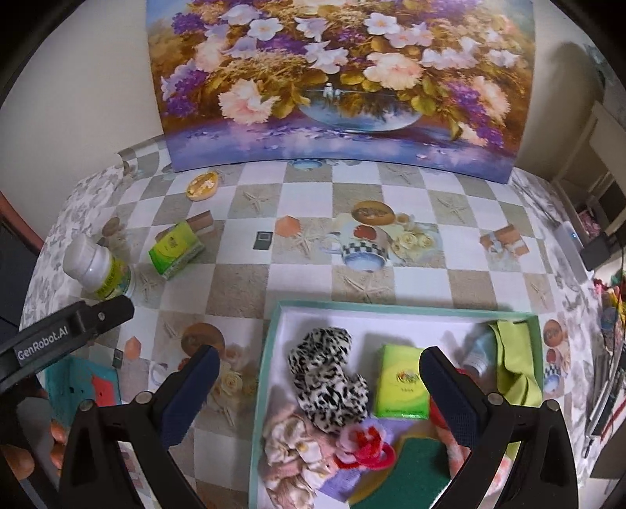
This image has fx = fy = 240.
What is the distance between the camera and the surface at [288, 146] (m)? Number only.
0.310
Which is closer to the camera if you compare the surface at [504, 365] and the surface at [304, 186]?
surface at [504, 365]
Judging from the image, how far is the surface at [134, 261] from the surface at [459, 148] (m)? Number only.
0.502
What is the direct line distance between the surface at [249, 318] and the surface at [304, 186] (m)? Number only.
0.183
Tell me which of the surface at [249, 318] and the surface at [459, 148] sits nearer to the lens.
surface at [249, 318]
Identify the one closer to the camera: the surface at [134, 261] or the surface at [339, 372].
surface at [339, 372]
